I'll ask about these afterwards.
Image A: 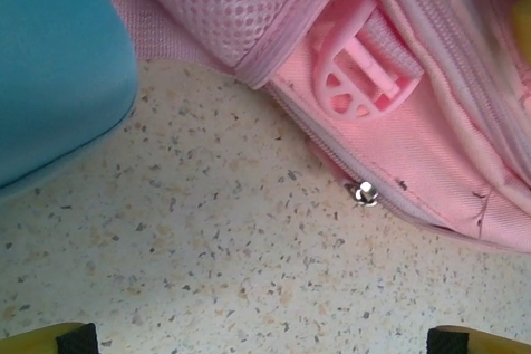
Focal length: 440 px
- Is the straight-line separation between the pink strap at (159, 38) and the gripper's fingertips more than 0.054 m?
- Yes.
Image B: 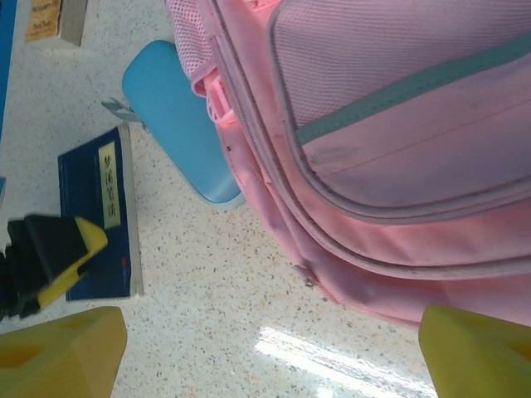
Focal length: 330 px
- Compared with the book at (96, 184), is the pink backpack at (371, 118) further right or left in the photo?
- Right.
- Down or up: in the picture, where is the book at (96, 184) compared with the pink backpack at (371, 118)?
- Down.
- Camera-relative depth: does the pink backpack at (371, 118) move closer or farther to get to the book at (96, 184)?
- Farther.
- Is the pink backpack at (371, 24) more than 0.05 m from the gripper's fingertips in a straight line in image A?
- Yes.
